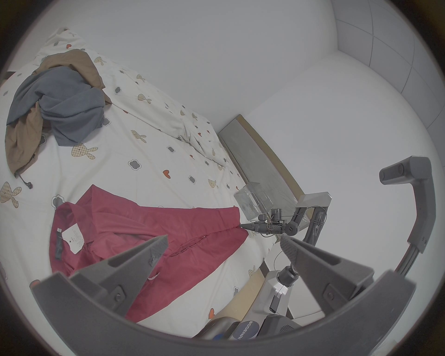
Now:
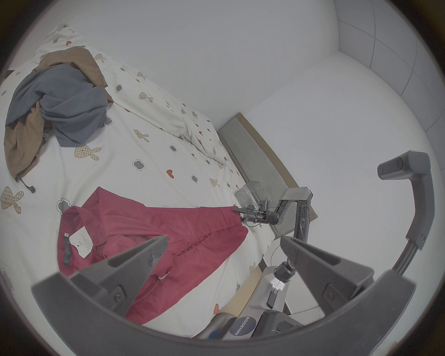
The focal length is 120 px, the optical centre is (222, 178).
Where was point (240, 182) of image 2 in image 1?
[240, 183]
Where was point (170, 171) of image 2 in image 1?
[167, 171]
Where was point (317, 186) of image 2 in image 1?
[319, 187]
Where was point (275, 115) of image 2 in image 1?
[275, 116]
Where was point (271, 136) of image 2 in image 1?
[272, 137]
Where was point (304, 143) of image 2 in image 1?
[305, 144]
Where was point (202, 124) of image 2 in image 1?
[201, 125]
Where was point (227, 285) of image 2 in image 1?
[223, 288]
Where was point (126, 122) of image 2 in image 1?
[124, 122]
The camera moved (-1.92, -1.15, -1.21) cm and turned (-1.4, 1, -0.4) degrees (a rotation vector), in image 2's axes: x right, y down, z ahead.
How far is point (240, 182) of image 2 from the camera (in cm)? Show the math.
Match in image 1: (240, 183)
Lens distortion: small
Corrected for the turn = (240, 183) rotated by (1.4, -1, 0.4) degrees = (238, 180)
Disparity in x = 238 - 240 = -2 px, too small to triangulate
Estimated depth ≈ 112.3 cm
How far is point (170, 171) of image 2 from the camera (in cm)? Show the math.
Match in image 1: (167, 171)
Lens distortion: small
Corrected for the turn = (167, 171) rotated by (1.4, -1, 0.4) degrees = (164, 168)
Disparity in x = 164 - 170 = -6 px, too small to triangulate
Estimated depth ≈ 47.6 cm
